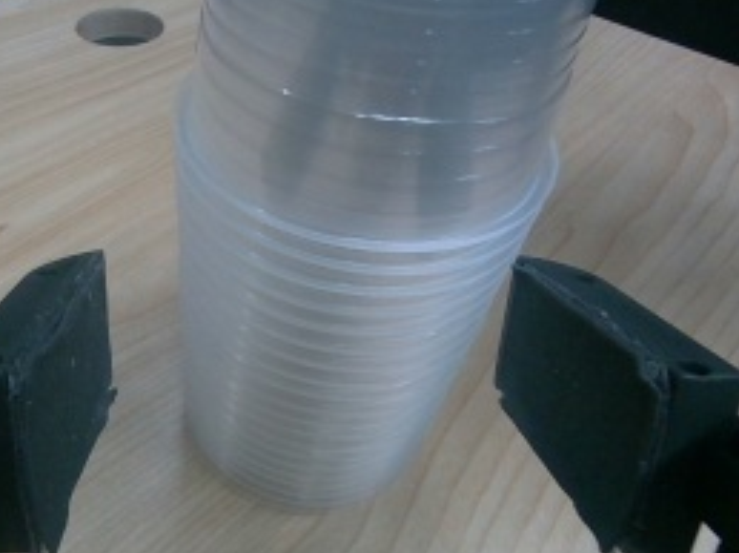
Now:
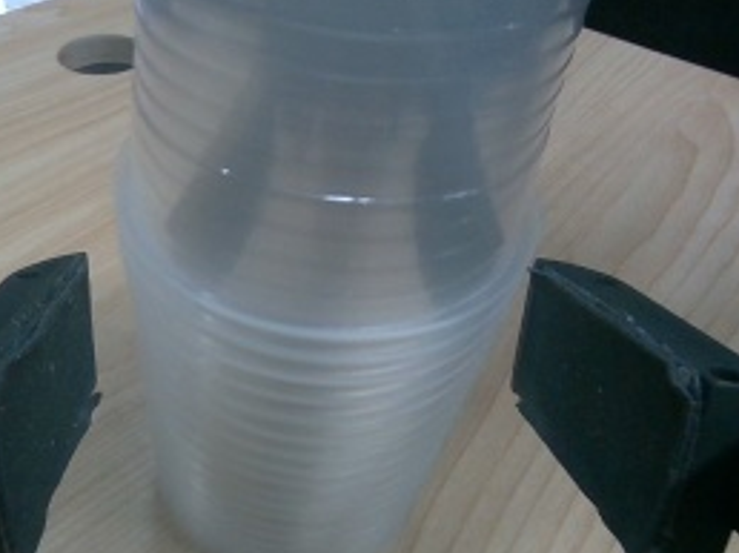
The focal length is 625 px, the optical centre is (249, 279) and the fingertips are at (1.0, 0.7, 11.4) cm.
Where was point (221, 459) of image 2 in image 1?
[256, 373]
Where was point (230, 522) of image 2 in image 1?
[257, 444]
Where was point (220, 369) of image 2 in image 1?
[264, 280]
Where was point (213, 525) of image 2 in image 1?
[241, 448]
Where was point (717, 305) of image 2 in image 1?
[707, 272]
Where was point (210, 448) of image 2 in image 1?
[246, 363]
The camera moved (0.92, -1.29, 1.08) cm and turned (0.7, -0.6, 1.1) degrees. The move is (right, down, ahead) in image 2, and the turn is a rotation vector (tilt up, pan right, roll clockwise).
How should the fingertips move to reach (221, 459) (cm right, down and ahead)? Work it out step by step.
In image 1: (256, 373)
Lens distortion: small
Without the rotation = (256, 373) rotated by (-0.7, 0.6, -1.1) degrees = (264, 381)
Parallax in y = 381 - 459 = -78 px
Pixels from centre = 381 - 279 = 102 px
Depth = (focal length × move down - pixels from centre × move ahead) / parallax = (625 × (-1.29) - 102 × 1.08) / (-78) = (-806.25 - 110.16) / (-78) = -916.41 / (-78) = 11.7 cm
Right of the camera = (x - centre x) × depth / focal length = (221 - 249) × 11.7 / 625 = -0.5 cm
Down from the camera = (y - centre y) × depth / focal length = (459 - 279) × 11.7 / 625 = 3.4 cm
From the fingertips = (right, down, depth) - fingertips = (-0.5, 3.4, 11.7) - (1.0, 0.7, 11.4) = (-1.5, 2.7, 0.3) cm
Between the fingers? no
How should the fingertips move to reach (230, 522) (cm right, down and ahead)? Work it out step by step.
In image 1: (257, 444)
Lens distortion: small
Without the rotation = (257, 444) rotated by (-0.7, 0.6, -1.1) degrees = (267, 452)
Parallax in y = 452 - 522 = -70 px
Pixels from centre = 452 - 279 = 173 px
Depth = (focal length × move down - pixels from centre × move ahead) / parallax = (625 × (-1.29) - 173 × 1.08) / (-70) = (-806.25 - 186.84) / (-70) = -993.09 / (-70) = 14.2 cm
Right of the camera = (x - centre x) × depth / focal length = (230 - 249) × 14.2 / 625 = -0.4 cm
Down from the camera = (y - centre y) × depth / focal length = (522 - 279) × 14.2 / 625 = 5.5 cm
From the fingertips = (right, down, depth) - fingertips = (-0.4, 5.5, 14.2) - (1.0, 0.7, 11.4) = (-1.4, 4.8, 2.8) cm
Between the fingers? no
